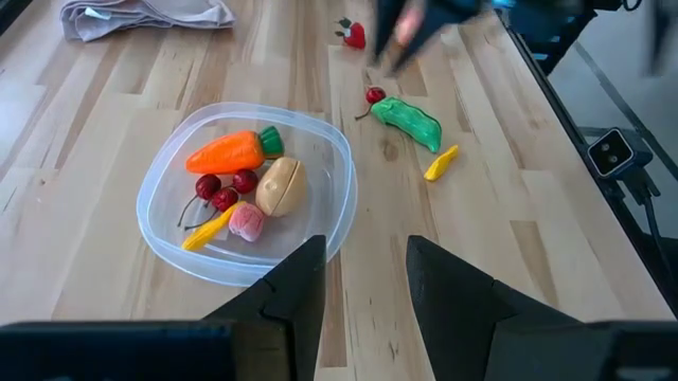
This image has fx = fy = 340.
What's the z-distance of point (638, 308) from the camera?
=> Maybe 0.323 metres.
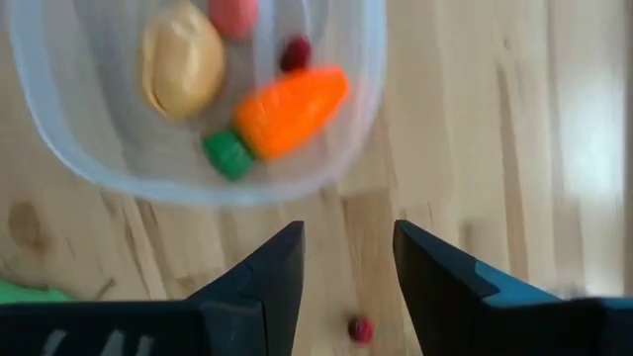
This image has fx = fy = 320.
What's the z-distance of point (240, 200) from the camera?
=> Maybe 0.224 metres.
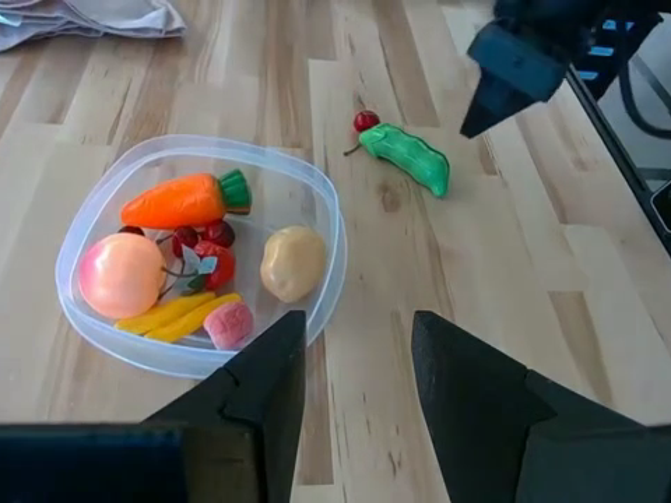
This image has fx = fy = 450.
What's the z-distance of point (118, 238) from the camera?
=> Maybe 0.284 metres.
